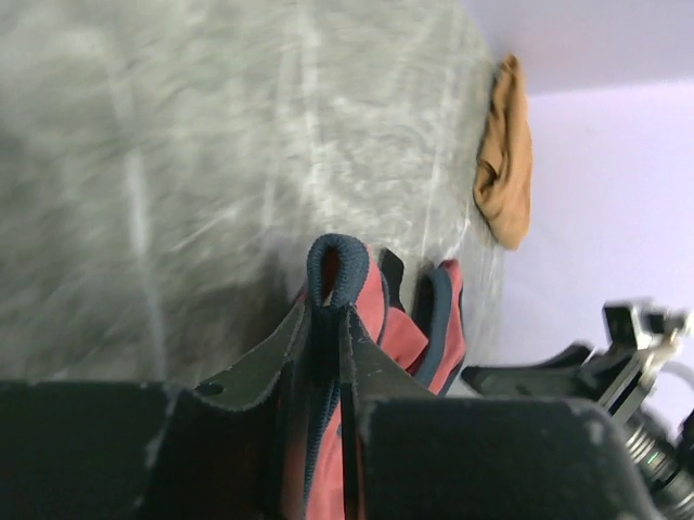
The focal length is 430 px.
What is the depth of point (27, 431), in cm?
3.1
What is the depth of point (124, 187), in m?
0.126
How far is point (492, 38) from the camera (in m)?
0.456
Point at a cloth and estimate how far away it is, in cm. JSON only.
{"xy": [504, 157], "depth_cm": 47.5}
